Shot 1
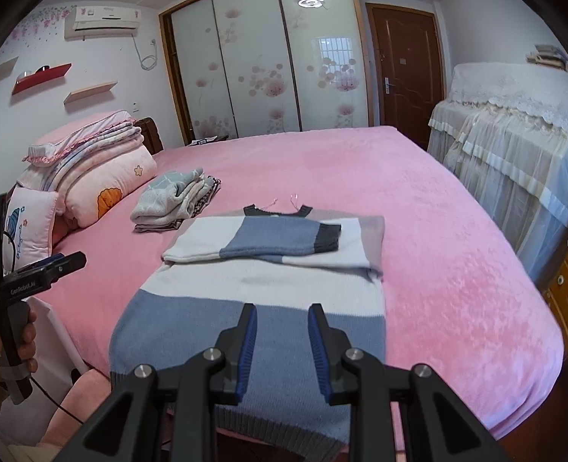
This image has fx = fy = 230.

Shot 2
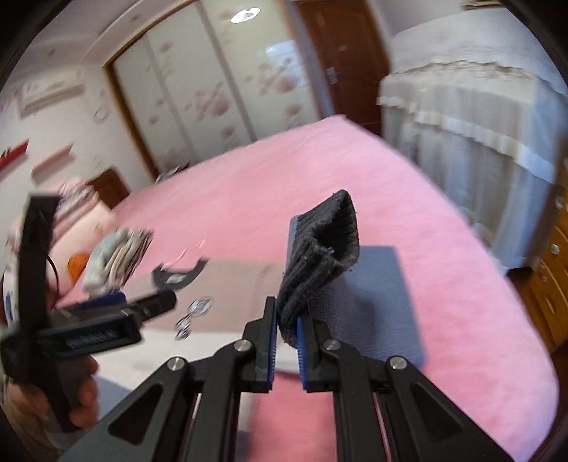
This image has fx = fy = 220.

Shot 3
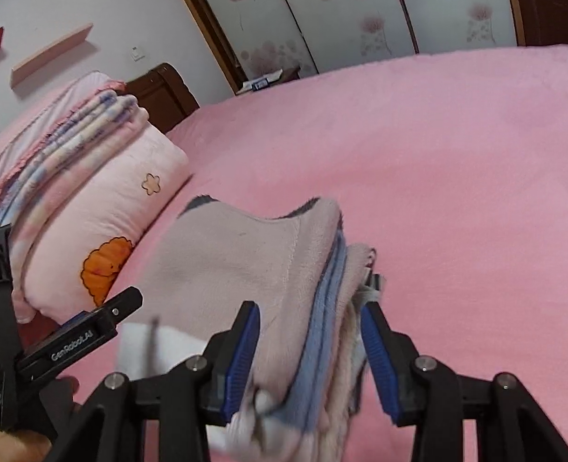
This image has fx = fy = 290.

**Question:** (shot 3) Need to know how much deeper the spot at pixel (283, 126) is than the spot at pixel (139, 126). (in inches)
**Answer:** 6.7 in.

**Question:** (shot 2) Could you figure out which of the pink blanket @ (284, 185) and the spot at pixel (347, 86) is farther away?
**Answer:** The spot at pixel (347, 86).

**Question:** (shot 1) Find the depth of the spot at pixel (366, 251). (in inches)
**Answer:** 15.0 in.

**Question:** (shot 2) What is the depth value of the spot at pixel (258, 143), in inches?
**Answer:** 52.5 in.

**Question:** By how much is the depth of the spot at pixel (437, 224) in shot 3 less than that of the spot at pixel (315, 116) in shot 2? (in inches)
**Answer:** 59.3 in.

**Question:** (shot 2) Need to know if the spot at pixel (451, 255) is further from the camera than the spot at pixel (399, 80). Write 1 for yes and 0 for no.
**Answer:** 0

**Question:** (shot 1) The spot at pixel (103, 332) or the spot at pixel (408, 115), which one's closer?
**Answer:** The spot at pixel (103, 332).

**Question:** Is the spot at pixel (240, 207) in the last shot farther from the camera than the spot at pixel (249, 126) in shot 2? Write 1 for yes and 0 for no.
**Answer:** 0

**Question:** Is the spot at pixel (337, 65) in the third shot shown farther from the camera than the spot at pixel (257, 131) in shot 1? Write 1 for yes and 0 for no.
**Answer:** 0

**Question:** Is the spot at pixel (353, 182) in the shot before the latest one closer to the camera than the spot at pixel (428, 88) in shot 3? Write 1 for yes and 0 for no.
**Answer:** 1

